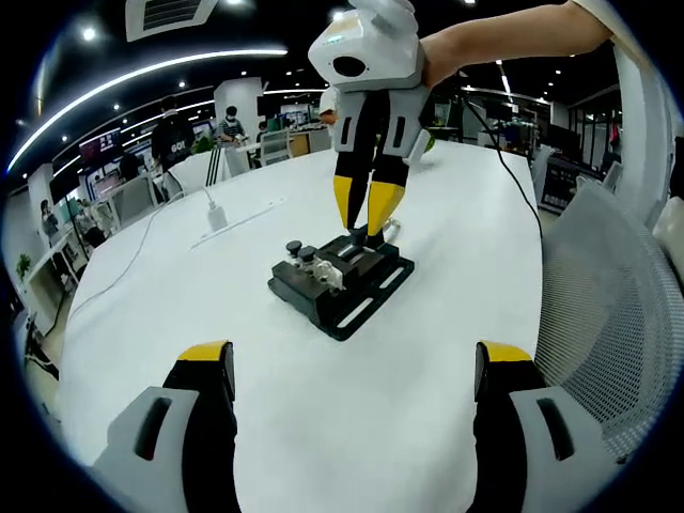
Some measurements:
**Question:** Tell me how far into the scene the surface at (356, 99) sits, measured from the camera. (in mm) No need to be exact.
**Answer:** About 166 mm.

**Question:** Report the depth value at the surface at (337, 218). (in mm) No need to be exact.
**Answer:** The depth is 450 mm.

**Question:** What's the range from the camera to the surface at (382, 360) in mm? No need to be exact.
**Answer:** Somewhere near 188 mm.

**Question:** As seen in the photo, which lies farther from the camera: the surface at (387, 63) or the surface at (297, 160)?
**Answer:** The surface at (297, 160) is further away.

**Question:** closest to cam between the surface at (172, 325) and the surface at (412, 92)?
**Answer:** I'd say the surface at (412, 92).

**Question:** how far is the surface at (412, 92) from the surface at (297, 160) in real life
(in mm) No need to be exact.
**Answer:** It comes to 1094 mm.

